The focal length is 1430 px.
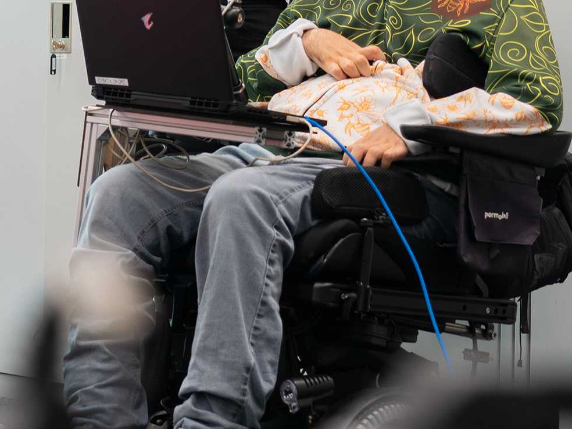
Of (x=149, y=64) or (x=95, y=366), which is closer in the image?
(x=95, y=366)

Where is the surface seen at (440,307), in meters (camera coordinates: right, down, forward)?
(0.26, 0.16, 2.58)

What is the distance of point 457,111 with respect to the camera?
2.57 m

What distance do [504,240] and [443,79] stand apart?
0.37 m

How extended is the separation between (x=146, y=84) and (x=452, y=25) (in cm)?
64

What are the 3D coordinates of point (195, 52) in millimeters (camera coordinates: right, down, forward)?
(-155, -280, 2482)

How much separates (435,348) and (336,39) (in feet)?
3.30

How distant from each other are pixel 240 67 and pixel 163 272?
1.90 feet

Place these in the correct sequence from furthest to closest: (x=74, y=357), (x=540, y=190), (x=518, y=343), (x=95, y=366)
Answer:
1. (x=518, y=343)
2. (x=540, y=190)
3. (x=95, y=366)
4. (x=74, y=357)

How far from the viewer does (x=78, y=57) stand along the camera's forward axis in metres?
4.09

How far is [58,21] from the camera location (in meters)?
4.10

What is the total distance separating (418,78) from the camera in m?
2.74

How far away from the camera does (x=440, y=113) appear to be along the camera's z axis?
258cm

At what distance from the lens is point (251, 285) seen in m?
2.46

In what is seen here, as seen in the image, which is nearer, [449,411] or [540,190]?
[449,411]

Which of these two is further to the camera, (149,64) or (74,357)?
(149,64)

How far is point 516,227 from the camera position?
8.24 feet

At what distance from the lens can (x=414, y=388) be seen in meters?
0.64

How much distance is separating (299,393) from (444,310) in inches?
11.9

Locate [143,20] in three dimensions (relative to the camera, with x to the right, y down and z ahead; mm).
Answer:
(-250, -344, 2529)

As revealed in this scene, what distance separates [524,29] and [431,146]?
322 mm

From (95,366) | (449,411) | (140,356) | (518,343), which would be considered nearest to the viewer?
(449,411)

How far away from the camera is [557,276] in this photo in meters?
2.74
